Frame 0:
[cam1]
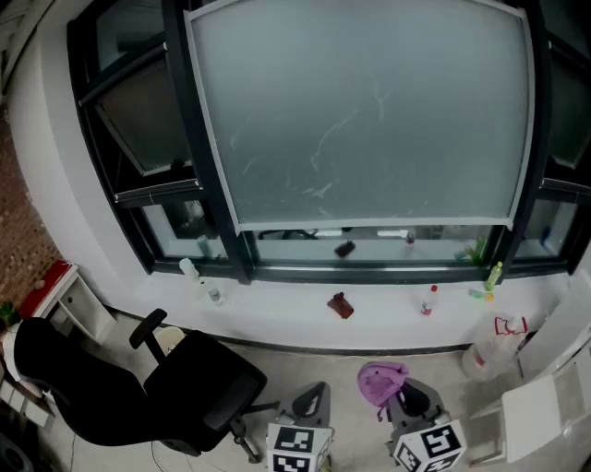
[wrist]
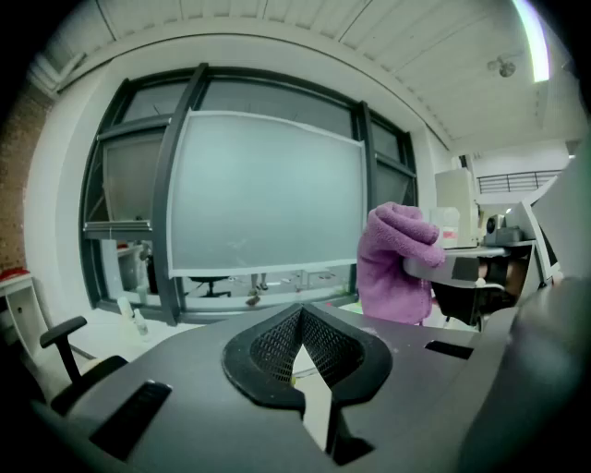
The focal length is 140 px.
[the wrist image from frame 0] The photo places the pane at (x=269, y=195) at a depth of 0.993 meters.
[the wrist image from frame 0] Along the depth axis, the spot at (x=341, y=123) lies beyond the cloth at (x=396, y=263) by 1.056 meters.
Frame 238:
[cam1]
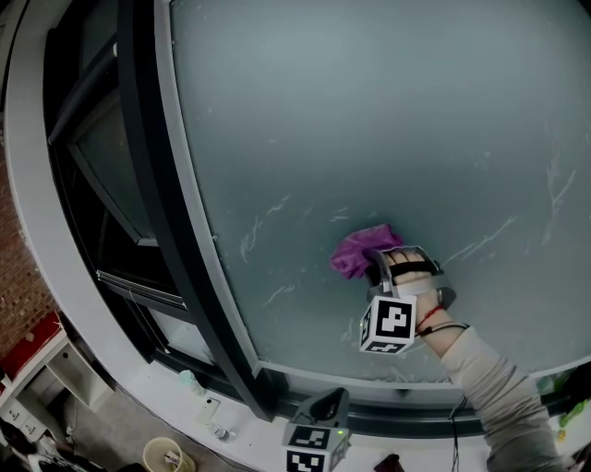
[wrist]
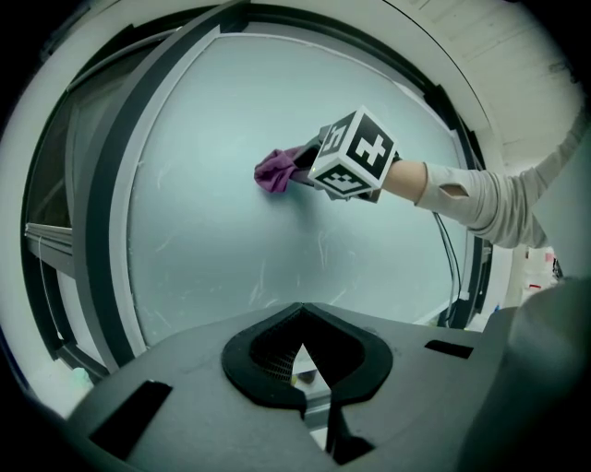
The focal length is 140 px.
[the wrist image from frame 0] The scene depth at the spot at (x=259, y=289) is 1.096 meters.
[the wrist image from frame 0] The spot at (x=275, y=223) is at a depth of 1.026 meters.
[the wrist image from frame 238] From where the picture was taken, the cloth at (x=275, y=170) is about 0.250 meters away.
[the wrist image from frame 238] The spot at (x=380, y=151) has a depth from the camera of 0.125 meters.
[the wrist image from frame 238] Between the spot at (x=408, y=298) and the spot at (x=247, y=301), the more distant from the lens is the spot at (x=408, y=298).
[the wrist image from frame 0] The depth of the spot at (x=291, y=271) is 1.172 meters.
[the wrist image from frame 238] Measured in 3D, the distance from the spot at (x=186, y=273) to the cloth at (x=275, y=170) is 0.285 meters.
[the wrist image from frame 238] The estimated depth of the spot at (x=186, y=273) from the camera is 0.249 meters.
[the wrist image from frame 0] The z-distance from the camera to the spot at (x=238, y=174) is 0.909 meters.
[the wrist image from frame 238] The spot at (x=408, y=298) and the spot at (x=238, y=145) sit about 0.712 meters from each other.
